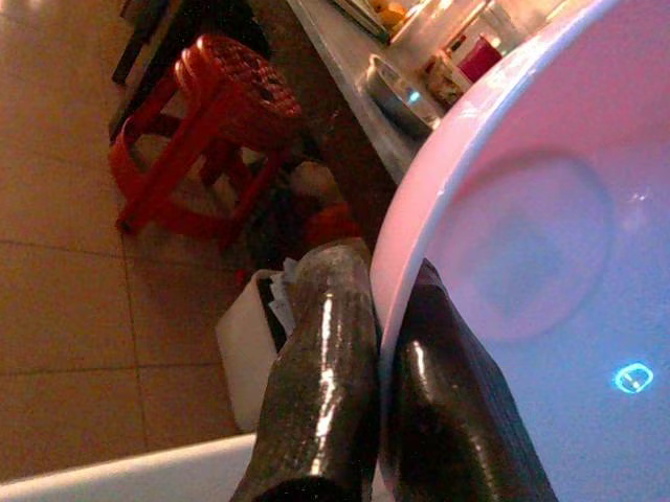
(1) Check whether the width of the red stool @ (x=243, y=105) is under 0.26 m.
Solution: No
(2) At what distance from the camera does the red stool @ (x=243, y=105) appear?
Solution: 34.2 in
